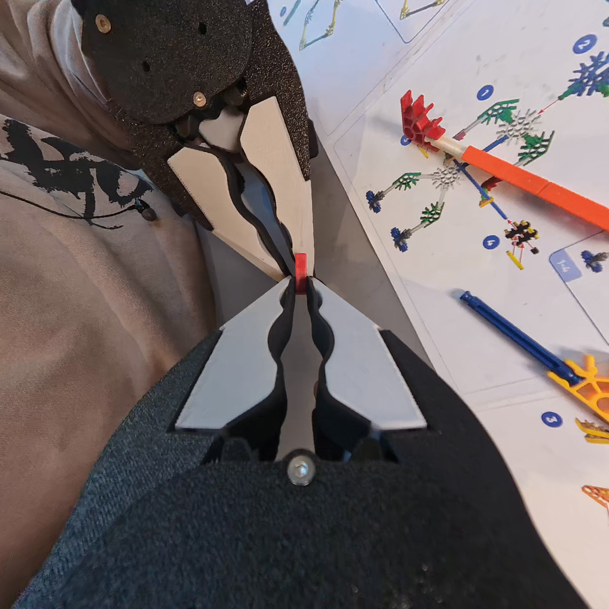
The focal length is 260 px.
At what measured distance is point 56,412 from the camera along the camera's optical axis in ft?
0.582

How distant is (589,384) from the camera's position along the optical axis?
0.337ft

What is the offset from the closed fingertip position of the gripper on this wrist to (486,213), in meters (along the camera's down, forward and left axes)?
(-0.031, -0.025, -0.091)

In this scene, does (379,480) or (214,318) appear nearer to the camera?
(379,480)

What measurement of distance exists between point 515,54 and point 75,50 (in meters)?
0.339

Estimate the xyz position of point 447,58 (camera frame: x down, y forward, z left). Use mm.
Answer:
(-131, 136, -76)

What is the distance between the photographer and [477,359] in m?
0.131

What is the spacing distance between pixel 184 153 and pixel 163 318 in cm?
14.6

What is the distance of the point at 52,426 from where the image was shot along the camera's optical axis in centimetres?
17.5

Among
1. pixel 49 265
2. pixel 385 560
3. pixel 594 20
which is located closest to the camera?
pixel 385 560

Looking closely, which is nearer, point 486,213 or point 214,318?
point 486,213

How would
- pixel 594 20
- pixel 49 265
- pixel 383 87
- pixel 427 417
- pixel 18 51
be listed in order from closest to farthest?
pixel 427 417
pixel 594 20
pixel 383 87
pixel 49 265
pixel 18 51

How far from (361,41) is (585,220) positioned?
16.8 centimetres

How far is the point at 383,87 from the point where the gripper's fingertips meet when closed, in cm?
12.9

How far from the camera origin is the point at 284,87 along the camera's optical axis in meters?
0.121

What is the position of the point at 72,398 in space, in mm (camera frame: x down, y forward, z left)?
(68, 185, 168)

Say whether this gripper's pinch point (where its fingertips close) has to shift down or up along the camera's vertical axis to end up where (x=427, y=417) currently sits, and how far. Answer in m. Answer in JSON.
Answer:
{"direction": "down", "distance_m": 0.043}

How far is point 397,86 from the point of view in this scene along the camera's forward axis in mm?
153

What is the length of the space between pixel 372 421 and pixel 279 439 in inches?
7.12

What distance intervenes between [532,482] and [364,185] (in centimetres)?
18.0

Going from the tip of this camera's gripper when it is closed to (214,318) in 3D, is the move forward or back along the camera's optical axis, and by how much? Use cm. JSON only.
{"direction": "forward", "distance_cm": 11.4}

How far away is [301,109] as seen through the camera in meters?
0.125

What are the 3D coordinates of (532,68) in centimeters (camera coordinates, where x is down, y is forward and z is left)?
(-10.7, 11.6, -10.3)

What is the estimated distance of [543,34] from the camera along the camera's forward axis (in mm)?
113

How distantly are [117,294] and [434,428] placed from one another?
0.245 m

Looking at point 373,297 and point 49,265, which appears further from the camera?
point 49,265

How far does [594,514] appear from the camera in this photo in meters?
0.106
